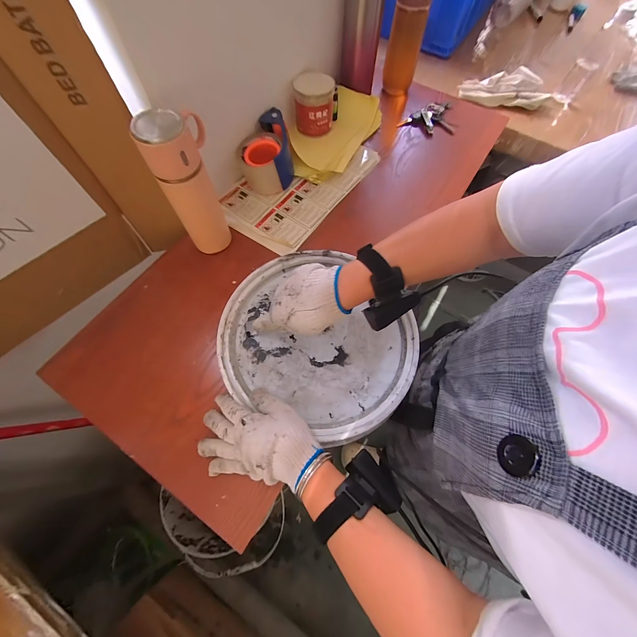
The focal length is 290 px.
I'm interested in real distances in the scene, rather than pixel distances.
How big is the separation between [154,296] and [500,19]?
4.687 ft

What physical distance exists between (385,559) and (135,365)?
414 mm

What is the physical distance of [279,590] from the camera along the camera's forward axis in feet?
3.254

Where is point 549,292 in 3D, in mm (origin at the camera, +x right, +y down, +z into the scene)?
(156, -18, 194)

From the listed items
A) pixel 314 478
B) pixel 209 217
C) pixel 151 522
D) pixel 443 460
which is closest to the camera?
pixel 443 460

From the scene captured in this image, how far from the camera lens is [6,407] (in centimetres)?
62.8

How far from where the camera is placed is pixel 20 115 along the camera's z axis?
1.172 ft

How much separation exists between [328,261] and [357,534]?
373 mm

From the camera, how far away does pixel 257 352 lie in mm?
438

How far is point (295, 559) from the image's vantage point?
42.24 inches

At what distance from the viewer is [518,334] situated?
205 millimetres

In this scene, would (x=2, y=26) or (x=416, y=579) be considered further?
(x=2, y=26)

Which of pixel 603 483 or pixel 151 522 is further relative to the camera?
pixel 151 522

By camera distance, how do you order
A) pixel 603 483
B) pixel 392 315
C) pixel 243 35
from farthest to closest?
pixel 243 35
pixel 392 315
pixel 603 483

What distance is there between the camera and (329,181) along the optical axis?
1.963ft

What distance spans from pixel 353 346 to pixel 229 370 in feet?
0.604

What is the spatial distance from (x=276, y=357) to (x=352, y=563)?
0.254 meters

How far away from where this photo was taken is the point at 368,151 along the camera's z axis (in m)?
0.647

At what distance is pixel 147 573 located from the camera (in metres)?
0.682

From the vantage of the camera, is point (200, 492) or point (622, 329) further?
point (200, 492)

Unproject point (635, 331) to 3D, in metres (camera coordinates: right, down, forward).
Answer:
(0.171, 0.007, 0.155)

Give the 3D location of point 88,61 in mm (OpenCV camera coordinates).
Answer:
(-271, -303, 342)

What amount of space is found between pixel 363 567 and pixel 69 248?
0.614 m
